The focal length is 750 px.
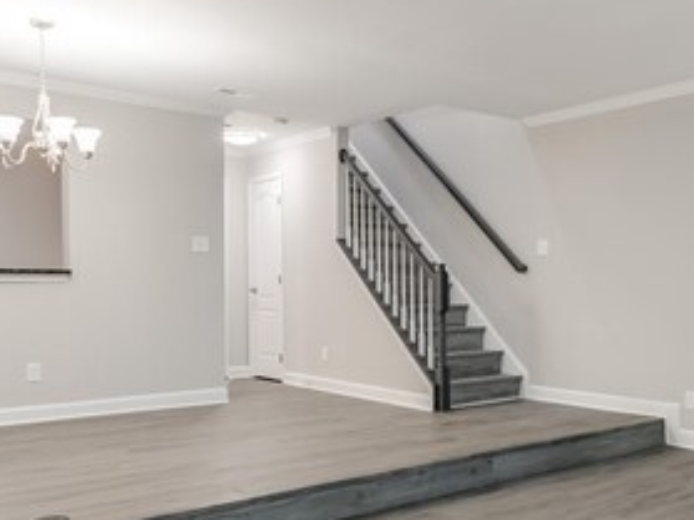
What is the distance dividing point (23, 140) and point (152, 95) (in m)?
1.38

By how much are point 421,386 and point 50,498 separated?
3200 mm

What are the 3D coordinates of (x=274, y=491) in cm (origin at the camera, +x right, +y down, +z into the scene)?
(-32, 112, 363)

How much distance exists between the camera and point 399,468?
4.00 meters

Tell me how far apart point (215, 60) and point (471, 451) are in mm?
2963

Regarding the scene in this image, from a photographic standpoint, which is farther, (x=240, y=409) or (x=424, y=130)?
(x=424, y=130)

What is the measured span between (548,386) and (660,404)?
113 cm

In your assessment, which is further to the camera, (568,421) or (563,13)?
(568,421)

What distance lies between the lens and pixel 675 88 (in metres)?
5.21

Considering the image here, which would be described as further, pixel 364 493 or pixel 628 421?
pixel 628 421

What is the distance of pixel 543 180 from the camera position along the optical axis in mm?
6281

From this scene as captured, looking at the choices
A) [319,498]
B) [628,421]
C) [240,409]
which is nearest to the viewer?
[319,498]

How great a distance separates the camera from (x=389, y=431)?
5.08 m

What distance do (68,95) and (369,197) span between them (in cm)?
262

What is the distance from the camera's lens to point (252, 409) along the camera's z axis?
6261 mm

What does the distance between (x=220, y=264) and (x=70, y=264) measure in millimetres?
1158

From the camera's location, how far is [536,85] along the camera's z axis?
17.7 ft

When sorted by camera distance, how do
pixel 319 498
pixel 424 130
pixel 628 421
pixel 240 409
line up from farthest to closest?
pixel 424 130 → pixel 240 409 → pixel 628 421 → pixel 319 498

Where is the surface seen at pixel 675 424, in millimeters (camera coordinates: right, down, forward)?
(2408, 1202, 5133)

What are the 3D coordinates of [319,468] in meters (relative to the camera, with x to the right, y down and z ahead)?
(-0.13, 1.13, 4.06)

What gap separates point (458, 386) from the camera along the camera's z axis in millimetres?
6003

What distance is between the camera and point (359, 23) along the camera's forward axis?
14.0 ft

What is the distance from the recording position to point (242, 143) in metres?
8.29
